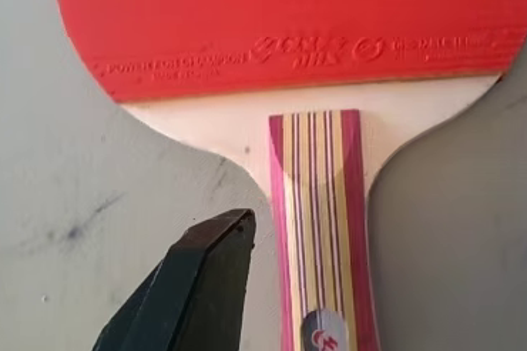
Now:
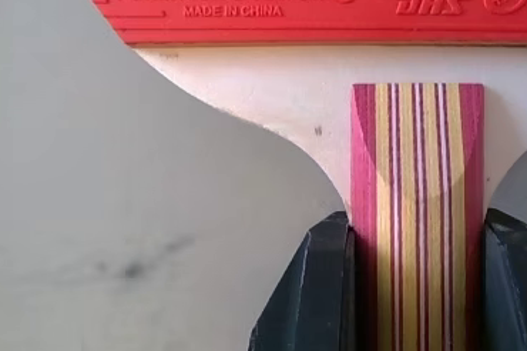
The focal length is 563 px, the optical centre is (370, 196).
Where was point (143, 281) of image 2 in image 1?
[81, 239]
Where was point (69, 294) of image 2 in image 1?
[30, 259]
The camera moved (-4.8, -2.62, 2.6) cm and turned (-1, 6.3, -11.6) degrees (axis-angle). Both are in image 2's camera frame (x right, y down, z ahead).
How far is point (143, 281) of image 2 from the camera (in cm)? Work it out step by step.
In image 1: (81, 239)
Lens distortion: small
Corrected for the turn = (81, 239) rotated by (1, -6.3, 11.6) degrees = (-4, 162)
Parallax in x = -4 − 143 = -147 px
Pixels from centre = -4 − 370 = -374 px
Depth = (focal length × move right − pixels from centre × move ahead) ÷ parallax = (563 × (-4.8) − (-374) × 2.6) ÷ (-147) = (-2702.4 − (-972.4)) ÷ (-147) = -1730 ÷ (-147) = 11.8 cm
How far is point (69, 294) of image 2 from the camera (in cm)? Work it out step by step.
In image 1: (30, 259)
Lens distortion: small
Corrected for the turn = (30, 259) rotated by (1, -6.3, 11.6) degrees = (-66, 172)
Parallax in x = -66 − 69 = -135 px
Pixels from centre = -66 − 370 = -436 px
Depth = (focal length × move right − pixels from centre × move ahead) ÷ parallax = (563 × (-4.8) − (-436) × 2.6) ÷ (-135) = (-2702.4 − (-1133.6)) ÷ (-135) = -1568.8 ÷ (-135) = 11.6 cm
